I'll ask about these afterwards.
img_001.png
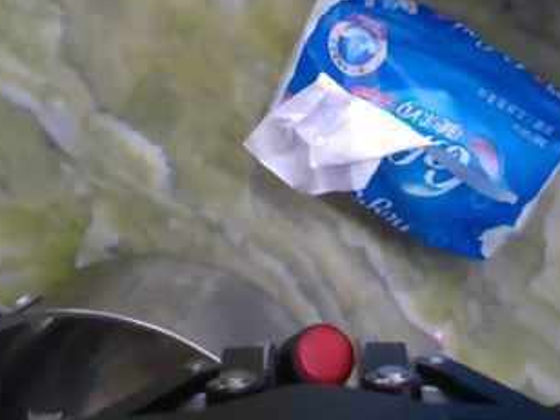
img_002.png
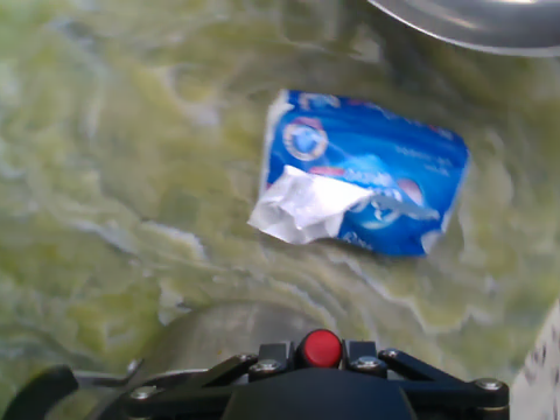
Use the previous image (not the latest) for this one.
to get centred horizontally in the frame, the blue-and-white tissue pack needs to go left.
